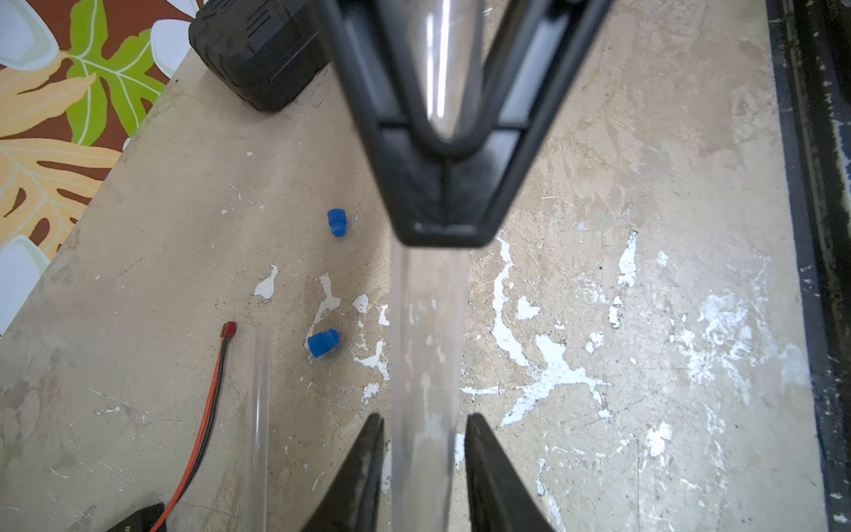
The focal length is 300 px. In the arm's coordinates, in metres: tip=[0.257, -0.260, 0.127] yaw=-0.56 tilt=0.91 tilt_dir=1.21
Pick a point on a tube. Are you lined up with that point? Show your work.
Tube: pixel (258, 401)
Where the gripper would land if lowered straight down: (469, 417)
Gap right in the picture: about -0.165 m
Gap up in the picture: about 0.010 m
Picture right, in the arm's axes = (cos(yaw), sin(yaw)) = (cos(-0.56), sin(-0.56)) = (0.847, -0.531)
Picture up, in the arm's axes = (-sin(yaw), cos(yaw)) = (0.531, 0.847)
Move = gap right * picture right + gap up * picture up = -0.165 * (0.847, -0.531) + 0.010 * (0.531, 0.847) = (-0.134, 0.096) m
Target = tip + move = (0.257, -0.260) + (-0.134, 0.096) = (0.123, -0.164) m
Length of the move = sqrt((-0.134)^2 + 0.096^2) = 0.165 m
Lined up (within 0.02 m)? 0.165 >= 0.02, so no
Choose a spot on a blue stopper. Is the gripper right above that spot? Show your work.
Blue stopper: pixel (323, 342)
Where the gripper would land if lowered straight down: (469, 417)
Gap right in the picture: about -0.106 m
Gap up in the picture: about 0.048 m
Picture right, in the arm's axes = (cos(yaw), sin(yaw)) = (cos(-0.56), sin(-0.56)) = (0.847, -0.531)
Picture up, in the arm's axes = (-sin(yaw), cos(yaw)) = (0.531, 0.847)
Move = gap right * picture right + gap up * picture up = -0.106 * (0.847, -0.531) + 0.048 * (0.531, 0.847) = (-0.064, 0.097) m
Target = tip + move = (0.257, -0.260) + (-0.064, 0.097) = (0.193, -0.163) m
Length of the move = sqrt((-0.064)^2 + 0.097^2) = 0.116 m
Lined up (within 0.02 m)? 0.116 >= 0.02, so no
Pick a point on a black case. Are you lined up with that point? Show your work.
Black case: pixel (255, 39)
Where the gripper would land if lowered straight down: (469, 417)
Gap right in the picture: about -0.184 m
Gap up in the picture: about 0.324 m
Picture right, in the arm's axes = (cos(yaw), sin(yaw)) = (cos(-0.56), sin(-0.56)) = (0.847, -0.531)
Picture up, in the arm's axes = (-sin(yaw), cos(yaw)) = (0.531, 0.847)
Move = gap right * picture right + gap up * picture up = -0.184 * (0.847, -0.531) + 0.324 * (0.531, 0.847) = (0.016, 0.372) m
Target = tip + move = (0.257, -0.260) + (0.016, 0.372) = (0.273, 0.112) m
Length of the move = sqrt(0.016^2 + 0.372^2) = 0.372 m
Lined up (within 0.02 m)? 0.372 >= 0.02, so no
